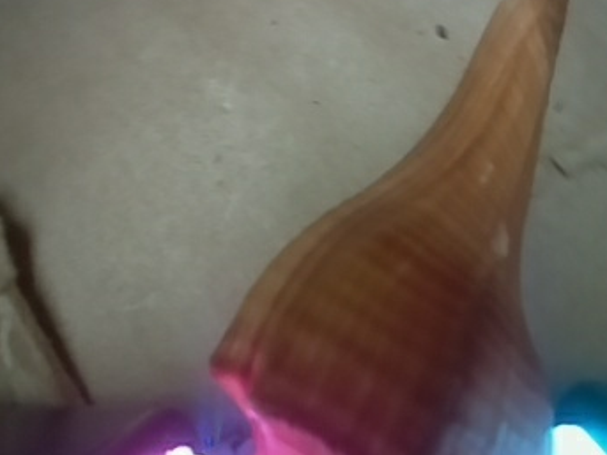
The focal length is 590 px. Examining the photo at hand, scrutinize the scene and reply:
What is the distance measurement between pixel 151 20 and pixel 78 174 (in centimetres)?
2.3

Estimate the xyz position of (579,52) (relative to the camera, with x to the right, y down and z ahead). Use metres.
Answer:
(0.038, -0.025, 0.078)

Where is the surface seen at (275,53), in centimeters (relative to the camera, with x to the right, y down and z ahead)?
(-0.4, -2.4, 8.1)

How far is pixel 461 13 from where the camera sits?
0.261 feet

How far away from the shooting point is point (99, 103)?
0.082m

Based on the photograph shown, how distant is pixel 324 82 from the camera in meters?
0.080

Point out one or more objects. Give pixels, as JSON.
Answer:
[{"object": "shell", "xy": [414, 370]}]

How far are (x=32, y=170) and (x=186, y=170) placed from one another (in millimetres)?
21

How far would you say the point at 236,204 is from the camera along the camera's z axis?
0.080 m

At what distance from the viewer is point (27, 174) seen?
0.082m

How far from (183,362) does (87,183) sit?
27 millimetres

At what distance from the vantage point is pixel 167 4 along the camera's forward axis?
0.269 feet

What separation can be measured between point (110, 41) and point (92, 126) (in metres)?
0.012

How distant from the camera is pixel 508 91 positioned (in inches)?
3.05

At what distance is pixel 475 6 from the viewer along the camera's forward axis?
3.13 inches
